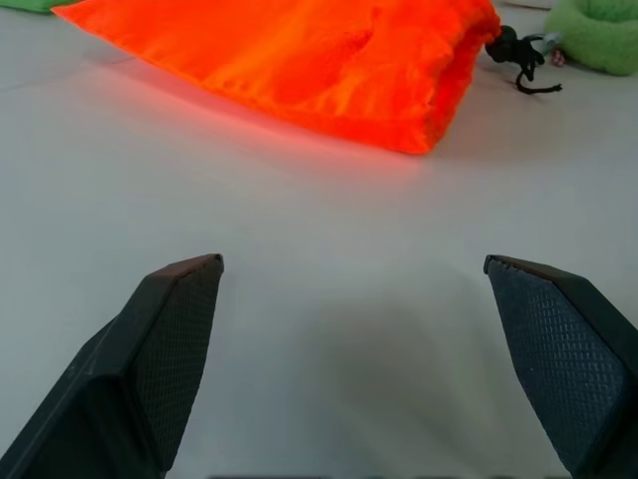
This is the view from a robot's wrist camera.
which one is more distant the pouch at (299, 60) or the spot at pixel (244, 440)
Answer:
pouch at (299, 60)
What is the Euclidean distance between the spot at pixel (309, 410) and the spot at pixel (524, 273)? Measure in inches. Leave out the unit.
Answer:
2.3
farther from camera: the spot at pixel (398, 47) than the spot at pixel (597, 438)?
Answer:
yes
